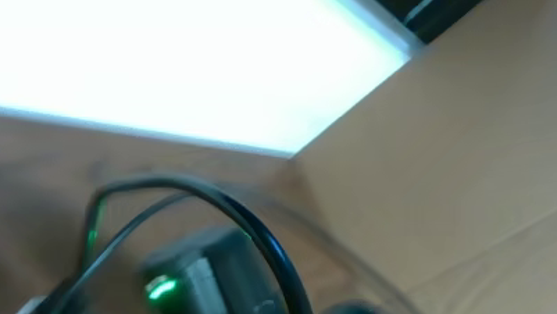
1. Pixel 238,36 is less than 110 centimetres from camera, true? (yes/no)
Yes.
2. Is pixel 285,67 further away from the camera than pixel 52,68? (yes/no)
Yes.
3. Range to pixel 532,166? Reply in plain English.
I'd estimate 79.7 centimetres.
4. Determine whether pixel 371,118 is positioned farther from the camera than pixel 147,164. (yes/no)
Yes.
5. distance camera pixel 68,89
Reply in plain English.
I'd say 62.1 centimetres.
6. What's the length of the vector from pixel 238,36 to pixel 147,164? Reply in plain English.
Best guess: 24.2 centimetres.
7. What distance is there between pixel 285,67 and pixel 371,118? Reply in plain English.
About 28.4 centimetres, straight-line.
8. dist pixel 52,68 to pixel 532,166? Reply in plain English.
approx 78.5 centimetres
